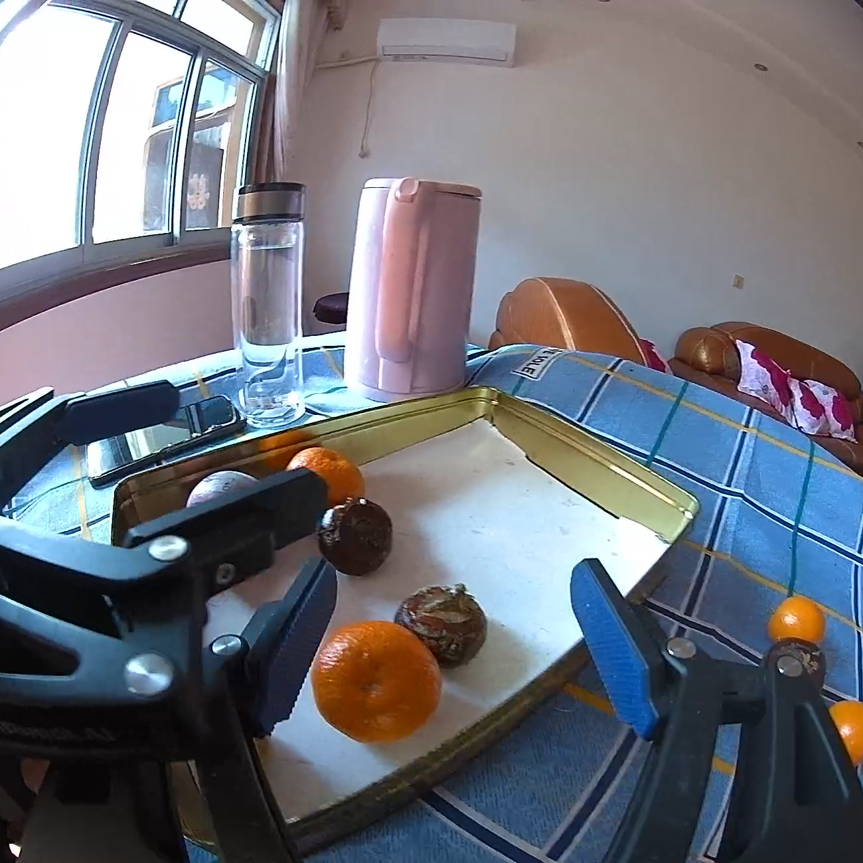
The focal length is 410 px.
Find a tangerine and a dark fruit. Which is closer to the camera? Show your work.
Tangerine: at (374, 678), depth: about 11.5 cm
Dark fruit: at (356, 528), depth: about 19.5 cm
Comparison: 11.5 < 19.5
Closer to the camera: tangerine
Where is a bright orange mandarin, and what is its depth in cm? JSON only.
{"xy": [784, 621], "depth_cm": 16.2}
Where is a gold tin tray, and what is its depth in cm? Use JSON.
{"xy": [577, 459], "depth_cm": 27.9}
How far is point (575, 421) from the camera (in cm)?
37.3
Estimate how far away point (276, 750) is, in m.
0.113
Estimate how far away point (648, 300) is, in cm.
222.7
